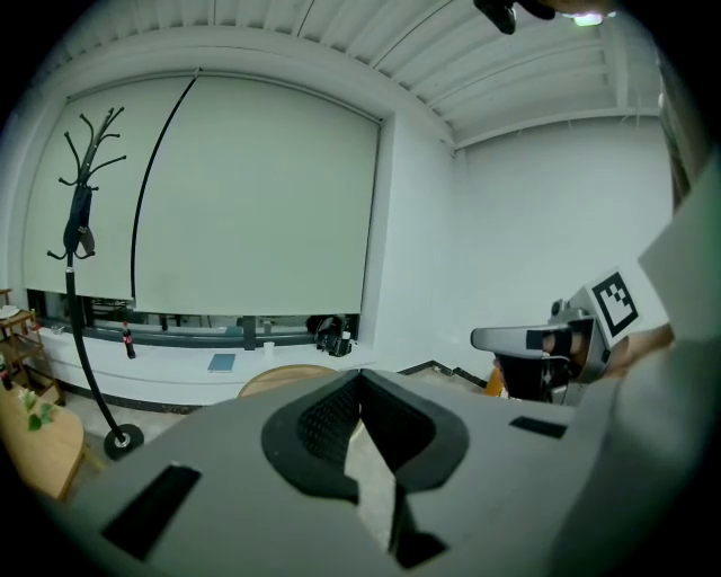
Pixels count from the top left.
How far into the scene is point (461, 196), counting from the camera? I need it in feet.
5.6 ft
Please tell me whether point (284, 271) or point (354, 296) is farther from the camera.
point (354, 296)
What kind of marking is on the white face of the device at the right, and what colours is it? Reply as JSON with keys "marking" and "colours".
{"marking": "square fiducial marker", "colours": ["black", "white"]}
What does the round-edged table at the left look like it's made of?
It looks like it's made of light-coloured wood.
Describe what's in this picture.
A fisheye view of a white room with a large window covered by pale roller blinds, a black coat stand at the left, a wooden table, items along the windowsill, gripper jaws in the foreground and another handheld device with a marker at the right.
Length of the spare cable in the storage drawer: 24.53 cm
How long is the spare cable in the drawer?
24.53 cm
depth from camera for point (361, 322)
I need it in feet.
5.0 ft
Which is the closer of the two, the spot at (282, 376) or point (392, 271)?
the spot at (282, 376)
